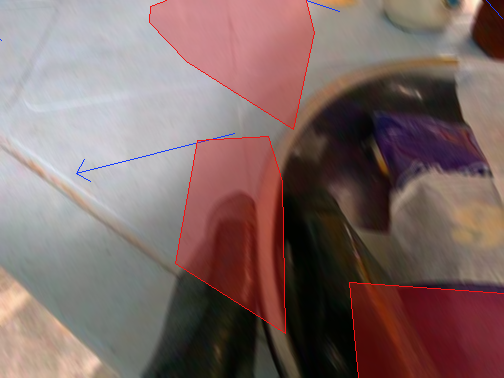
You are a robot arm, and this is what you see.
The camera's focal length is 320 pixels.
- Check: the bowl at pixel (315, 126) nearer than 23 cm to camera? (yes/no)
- yes
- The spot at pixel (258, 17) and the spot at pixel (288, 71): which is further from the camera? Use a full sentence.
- When the spot at pixel (258, 17) and the spot at pixel (288, 71) are compared by camera distance, the farther is the spot at pixel (258, 17).
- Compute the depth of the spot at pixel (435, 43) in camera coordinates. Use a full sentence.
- From where the picture was taken, the spot at pixel (435, 43) is about 19.2 cm away.
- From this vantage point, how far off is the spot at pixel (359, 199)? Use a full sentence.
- The spot at pixel (359, 199) is at a depth of 12.4 cm.
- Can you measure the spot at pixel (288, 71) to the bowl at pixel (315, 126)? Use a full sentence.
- As the crow flies, the spot at pixel (288, 71) to the bowl at pixel (315, 126) is 6.7 cm.
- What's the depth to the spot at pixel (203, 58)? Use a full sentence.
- The spot at pixel (203, 58) has a depth from the camera of 17.5 cm.
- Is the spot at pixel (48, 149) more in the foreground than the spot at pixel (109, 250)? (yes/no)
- no
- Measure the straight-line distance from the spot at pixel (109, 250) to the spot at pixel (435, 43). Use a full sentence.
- From the spot at pixel (109, 250) to the spot at pixel (435, 43) it is 21.5 cm.
